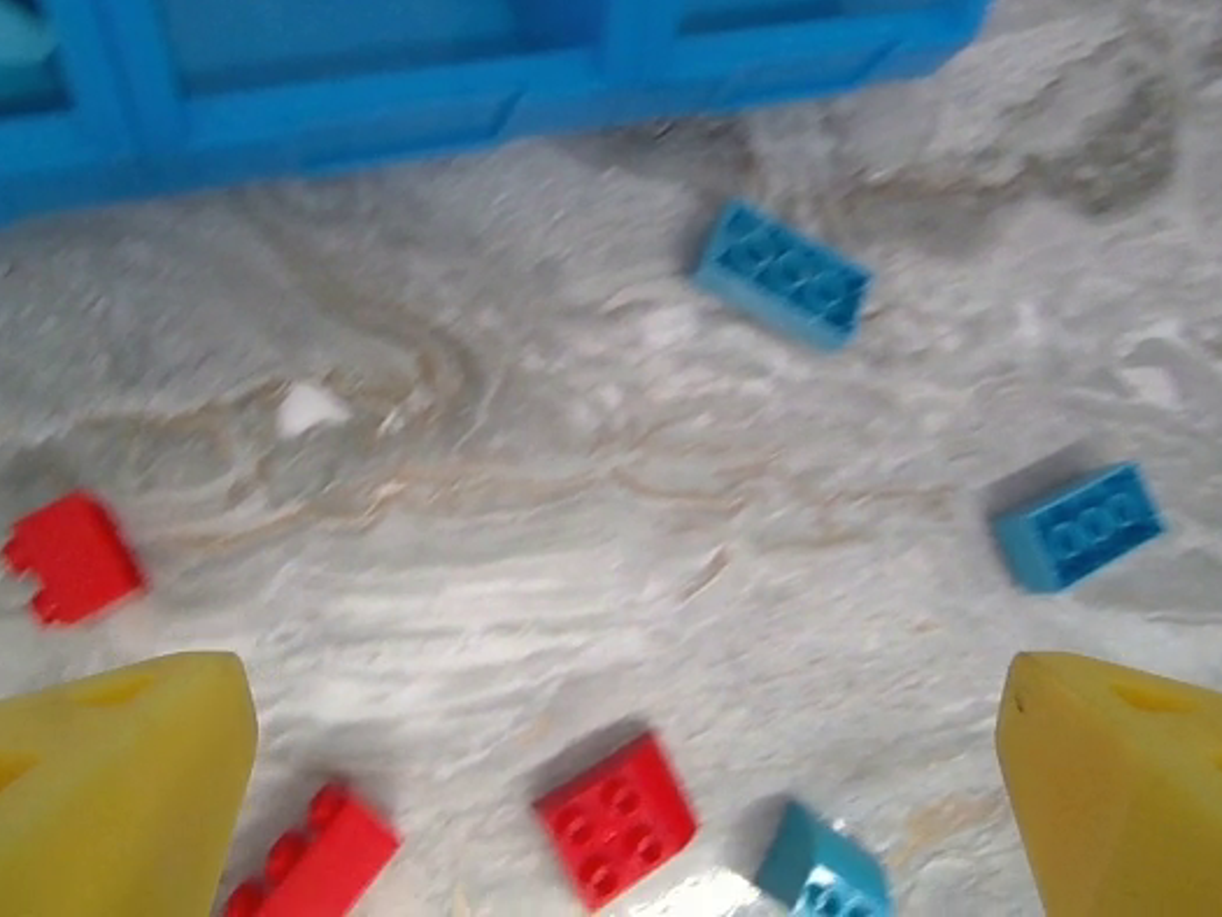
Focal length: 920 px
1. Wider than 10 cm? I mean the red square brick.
no
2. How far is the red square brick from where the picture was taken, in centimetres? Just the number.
27.6
